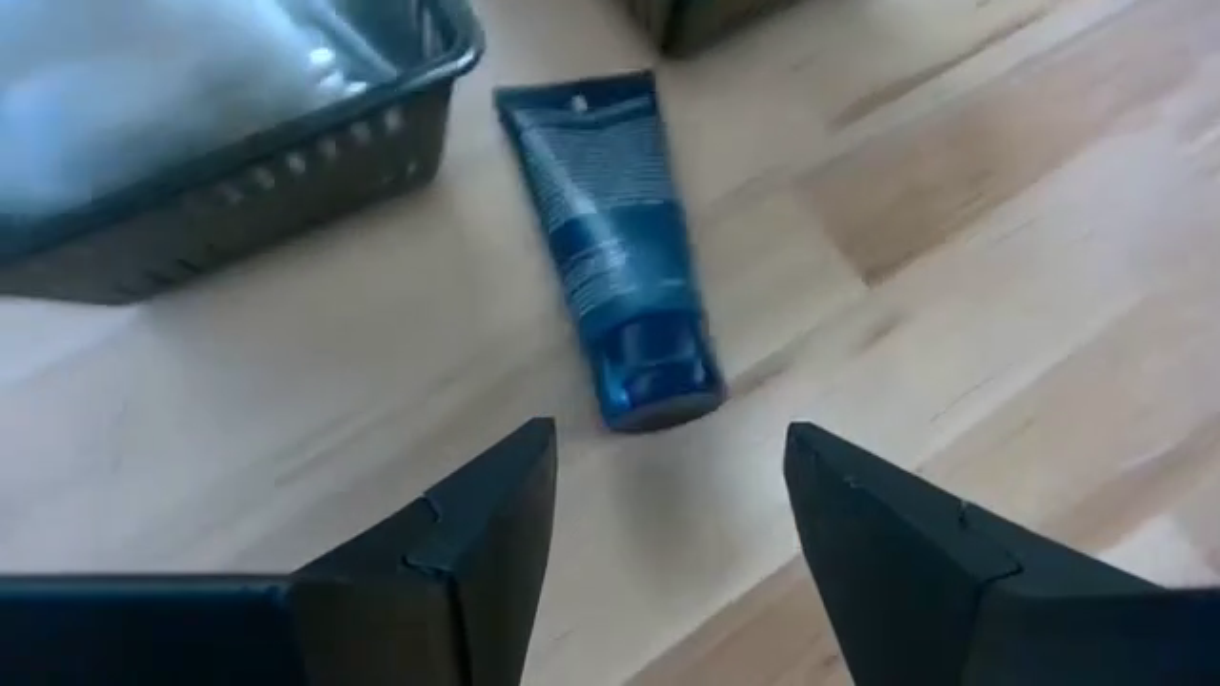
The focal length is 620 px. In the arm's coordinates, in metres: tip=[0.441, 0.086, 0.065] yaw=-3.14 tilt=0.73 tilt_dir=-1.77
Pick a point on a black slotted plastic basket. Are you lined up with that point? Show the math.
Black slotted plastic basket: pixel (107, 254)
Spot straight below the gripper: (625, 491)
Offset right in the picture ~ -0.107 m
Offset up in the picture ~ 0.038 m
Picture right, in the arm's axes = (cos(yaw), sin(yaw)) = (cos(-3.14), sin(-3.14)) = (-1.000, -0.002)
Picture up, in the arm's axes = (-sin(yaw), cos(yaw)) = (0.002, -1.000)
Move = offset right * picture right + offset up * picture up = -0.107 * (-1.000, -0.002) + 0.038 * (0.002, -1.000) = (0.107, -0.038) m
Target = tip + move = (0.441, 0.086) + (0.107, -0.038) = (0.548, 0.048) m
Distance to move = sqrt(0.107**2 + (-0.038)**2) = 0.114 m
Lined up (within 0.02 m)? 0.114 >= 0.02, so no
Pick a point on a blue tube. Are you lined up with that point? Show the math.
Blue tube: pixel (586, 126)
Spot straight below the gripper: (625, 491)
Offset right in the picture ~ -0.013 m
Offset up in the picture ~ 0.094 m
Picture right, in the arm's axes = (cos(yaw), sin(yaw)) = (cos(-3.14), sin(-3.14)) = (-1.000, -0.002)
Picture up, in the arm's axes = (-sin(yaw), cos(yaw)) = (0.002, -1.000)
Move = offset right * picture right + offset up * picture up = -0.013 * (-1.000, -0.002) + 0.094 * (0.002, -1.000) = (0.013, -0.094) m
Target = tip + move = (0.441, 0.086) + (0.013, -0.094) = (0.454, -0.008) m
Distance to move = sqrt(0.013**2 + (-0.094)**2) = 0.095 m
Lined up (within 0.02 m)? 0.095 >= 0.02, so no
